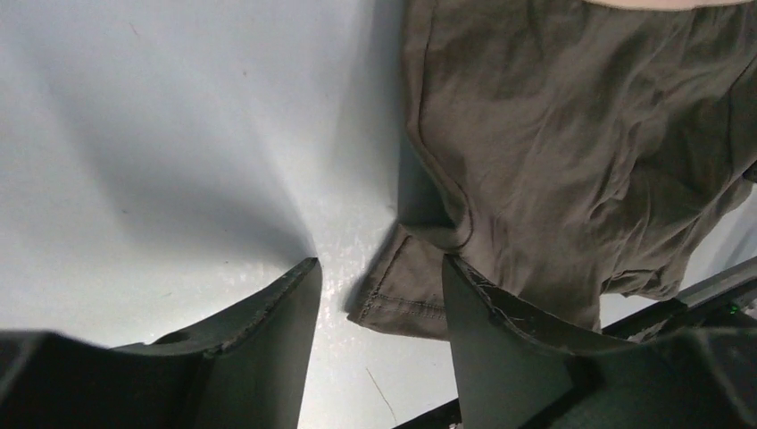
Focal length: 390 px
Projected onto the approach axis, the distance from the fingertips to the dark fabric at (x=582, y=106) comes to 6.2 cm.
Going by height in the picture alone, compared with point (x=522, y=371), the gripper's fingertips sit higher.
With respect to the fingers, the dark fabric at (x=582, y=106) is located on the right.
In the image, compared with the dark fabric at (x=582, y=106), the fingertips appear lower.
